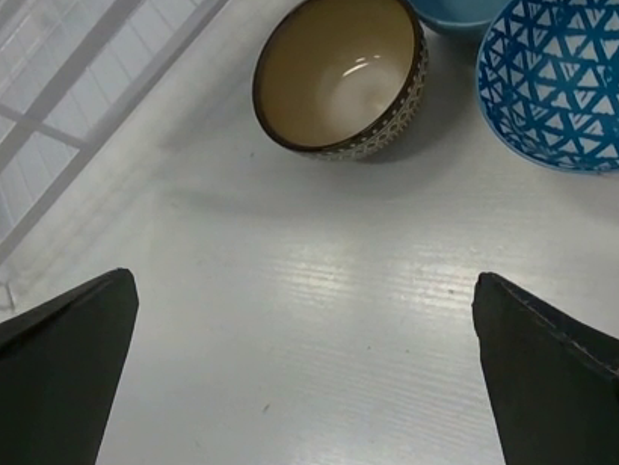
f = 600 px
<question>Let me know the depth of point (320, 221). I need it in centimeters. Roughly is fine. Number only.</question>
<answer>39</answer>
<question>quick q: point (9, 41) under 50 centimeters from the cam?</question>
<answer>no</answer>
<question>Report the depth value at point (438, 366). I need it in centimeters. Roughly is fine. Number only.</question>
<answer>33</answer>
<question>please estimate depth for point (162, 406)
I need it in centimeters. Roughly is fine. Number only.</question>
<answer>42</answer>
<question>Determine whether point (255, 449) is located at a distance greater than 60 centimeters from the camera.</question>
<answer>no</answer>
